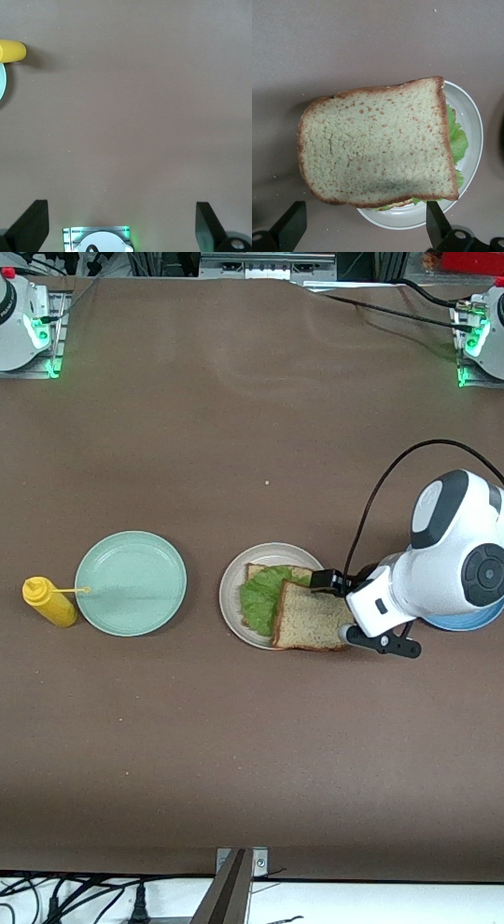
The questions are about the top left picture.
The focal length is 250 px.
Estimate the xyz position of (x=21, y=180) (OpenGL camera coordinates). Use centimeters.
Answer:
(-28.6, -15.0, -71.7)

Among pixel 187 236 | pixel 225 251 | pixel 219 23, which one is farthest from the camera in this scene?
pixel 187 236

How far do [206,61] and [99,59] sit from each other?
27.0cm

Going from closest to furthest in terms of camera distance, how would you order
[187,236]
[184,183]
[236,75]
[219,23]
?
[219,23] → [236,75] → [184,183] → [187,236]

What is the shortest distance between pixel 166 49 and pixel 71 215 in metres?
0.538

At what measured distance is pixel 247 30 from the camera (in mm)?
605

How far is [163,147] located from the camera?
2.273 ft

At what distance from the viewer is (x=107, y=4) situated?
23.02 inches

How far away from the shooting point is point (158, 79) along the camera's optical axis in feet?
2.094

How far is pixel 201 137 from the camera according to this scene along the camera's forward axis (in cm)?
68.6

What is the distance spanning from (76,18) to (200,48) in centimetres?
31.1

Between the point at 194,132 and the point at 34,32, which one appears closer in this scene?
the point at 34,32

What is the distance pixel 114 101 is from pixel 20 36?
27.2cm

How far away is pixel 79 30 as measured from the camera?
60.1 cm

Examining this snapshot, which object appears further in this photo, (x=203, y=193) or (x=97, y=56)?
(x=203, y=193)

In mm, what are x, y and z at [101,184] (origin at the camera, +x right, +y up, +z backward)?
(-69, -165, -724)

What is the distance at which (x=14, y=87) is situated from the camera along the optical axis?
0.641m

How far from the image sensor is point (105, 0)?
1.910 feet

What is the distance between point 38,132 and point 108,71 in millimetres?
245

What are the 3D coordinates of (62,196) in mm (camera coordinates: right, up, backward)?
(-178, -199, -733)

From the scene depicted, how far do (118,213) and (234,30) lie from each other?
0.592 metres

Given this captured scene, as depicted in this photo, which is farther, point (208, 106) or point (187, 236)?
point (187, 236)

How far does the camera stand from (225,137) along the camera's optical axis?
68.8cm
